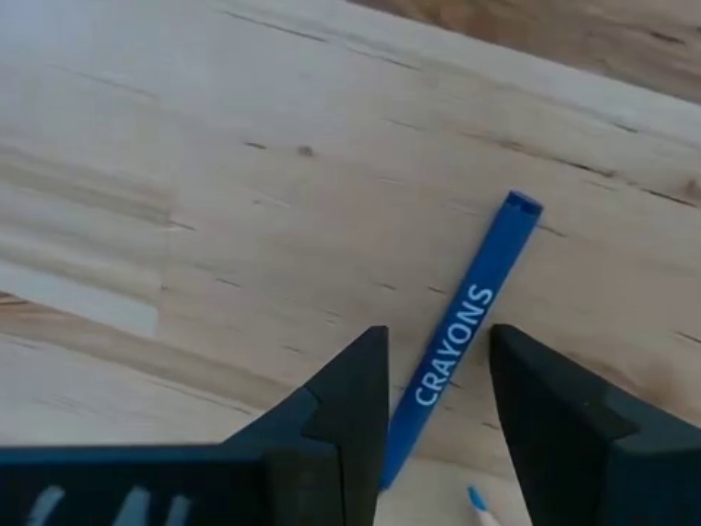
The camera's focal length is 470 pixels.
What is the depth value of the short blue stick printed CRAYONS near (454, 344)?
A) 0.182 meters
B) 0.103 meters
B) 0.103 meters
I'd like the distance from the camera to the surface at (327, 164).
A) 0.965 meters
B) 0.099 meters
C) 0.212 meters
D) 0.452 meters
B) 0.099 meters
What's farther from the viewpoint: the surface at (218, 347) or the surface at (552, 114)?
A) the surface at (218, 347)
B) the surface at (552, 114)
A) the surface at (218, 347)
